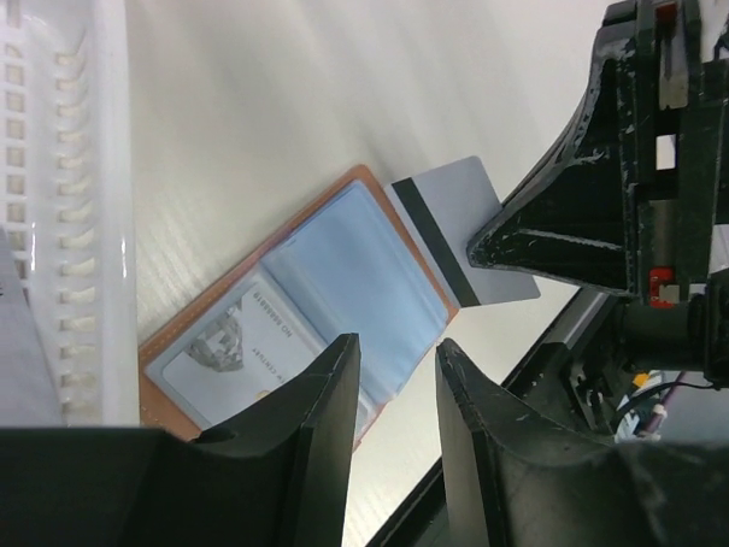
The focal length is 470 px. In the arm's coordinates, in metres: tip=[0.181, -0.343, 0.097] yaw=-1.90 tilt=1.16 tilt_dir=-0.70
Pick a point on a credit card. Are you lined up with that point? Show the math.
Credit card: pixel (464, 228)
Where the gripper would land if it went straight down: (287, 354)
Error right in the image ~ 0.074 m
Error up in the image ~ 0.062 m
Image right, in the arm's axes = (cos(yaw), sin(yaw)) = (cos(-1.90), sin(-1.90)) = (-0.323, -0.946)
Image up, in the arm's axes = (-sin(yaw), cos(yaw)) = (0.946, -0.323)
Move = error right * image right + error up * image up = 0.074 * (-0.323, -0.946) + 0.062 * (0.946, -0.323) = (0.035, -0.090) m
Target = tip + move = (0.181, -0.343) + (0.035, -0.090) = (0.216, -0.433) m
Length of the move = sqrt(0.035**2 + (-0.090)**2) = 0.097 m
Lined up (within 0.02 m)? 0.097 >= 0.02, so no
